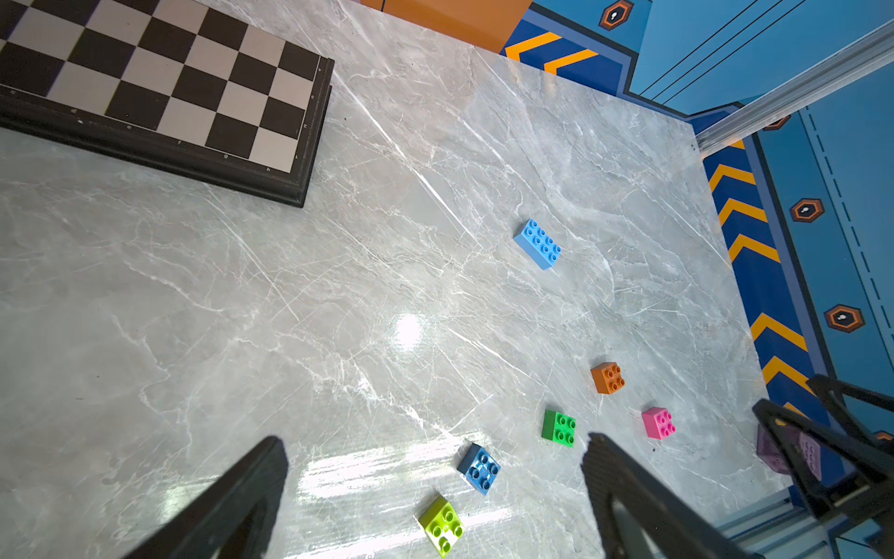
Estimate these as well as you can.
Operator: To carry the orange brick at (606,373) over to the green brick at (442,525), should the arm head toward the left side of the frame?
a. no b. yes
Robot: b.
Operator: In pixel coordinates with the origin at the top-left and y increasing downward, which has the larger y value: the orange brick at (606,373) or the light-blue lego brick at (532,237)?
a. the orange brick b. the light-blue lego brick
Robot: a.
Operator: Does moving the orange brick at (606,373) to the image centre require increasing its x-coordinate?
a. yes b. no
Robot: b.
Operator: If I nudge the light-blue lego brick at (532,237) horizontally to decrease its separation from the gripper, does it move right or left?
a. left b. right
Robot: a.
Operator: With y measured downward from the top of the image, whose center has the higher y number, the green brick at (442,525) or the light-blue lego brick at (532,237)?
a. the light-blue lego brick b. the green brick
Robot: b.
